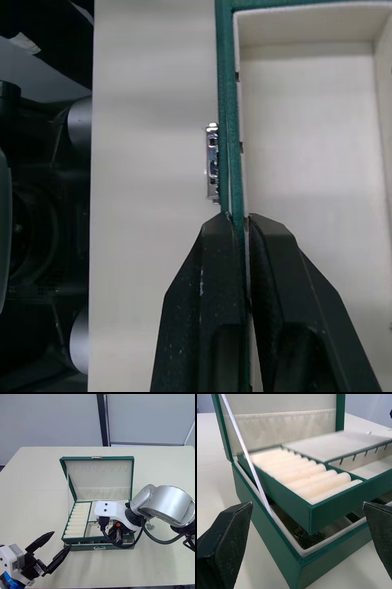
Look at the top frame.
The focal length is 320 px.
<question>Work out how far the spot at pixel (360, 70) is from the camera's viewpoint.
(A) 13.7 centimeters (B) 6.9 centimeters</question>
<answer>(A)</answer>
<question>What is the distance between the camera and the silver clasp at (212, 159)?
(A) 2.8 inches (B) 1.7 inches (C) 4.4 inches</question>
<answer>(C)</answer>
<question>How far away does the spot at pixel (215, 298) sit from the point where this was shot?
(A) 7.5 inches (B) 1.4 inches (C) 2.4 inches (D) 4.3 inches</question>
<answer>(C)</answer>
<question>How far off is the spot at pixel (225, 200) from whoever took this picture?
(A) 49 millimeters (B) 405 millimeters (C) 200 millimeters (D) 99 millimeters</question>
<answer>(D)</answer>
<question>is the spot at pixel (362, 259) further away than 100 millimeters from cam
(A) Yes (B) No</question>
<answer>(A)</answer>
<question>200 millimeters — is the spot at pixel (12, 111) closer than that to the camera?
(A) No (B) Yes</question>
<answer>(A)</answer>
